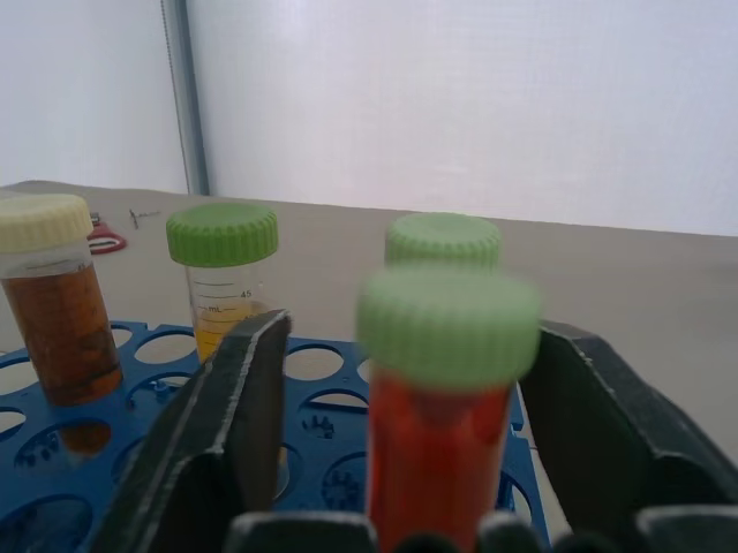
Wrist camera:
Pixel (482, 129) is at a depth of 29.6 inches.
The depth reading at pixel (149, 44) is 32.1 inches.
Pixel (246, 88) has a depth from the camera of 32.8 inches.
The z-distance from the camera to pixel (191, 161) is 34.5 inches.
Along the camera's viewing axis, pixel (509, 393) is 3.1 inches out.
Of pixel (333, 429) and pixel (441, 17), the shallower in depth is pixel (333, 429).
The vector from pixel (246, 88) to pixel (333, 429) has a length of 32.6 inches.
